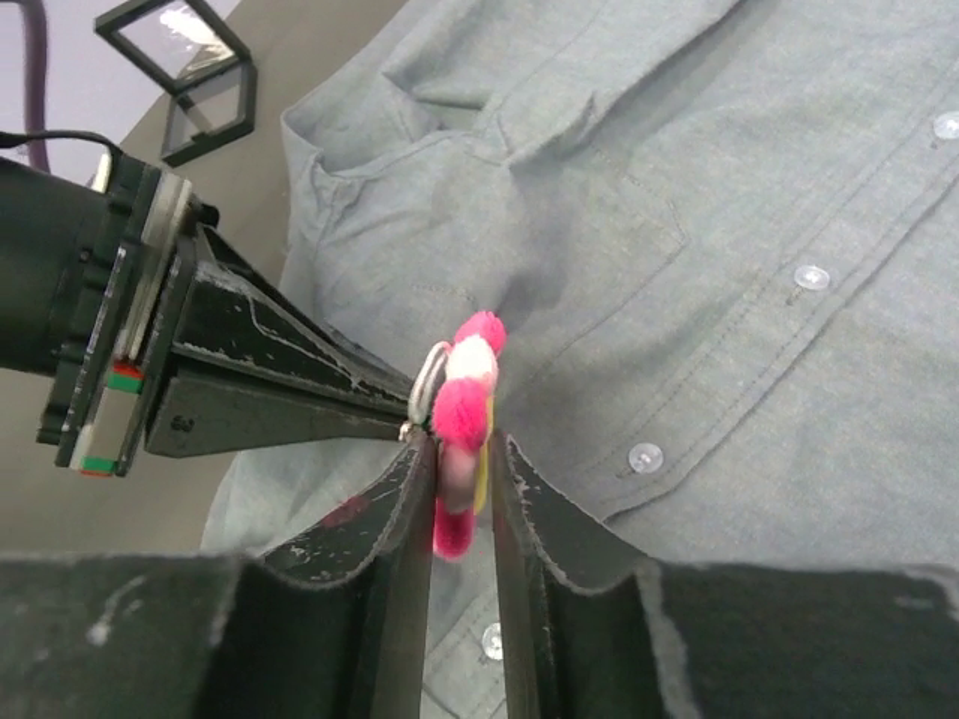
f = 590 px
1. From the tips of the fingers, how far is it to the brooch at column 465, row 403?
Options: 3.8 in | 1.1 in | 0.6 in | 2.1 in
0.6 in
